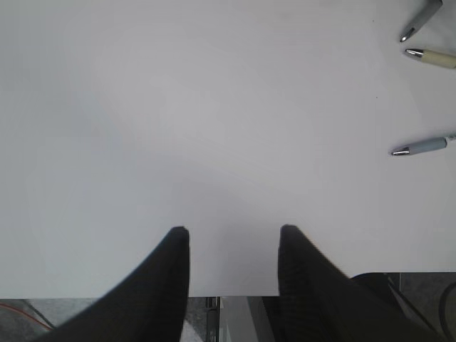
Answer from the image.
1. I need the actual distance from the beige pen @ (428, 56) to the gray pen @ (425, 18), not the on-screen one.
1.5 inches
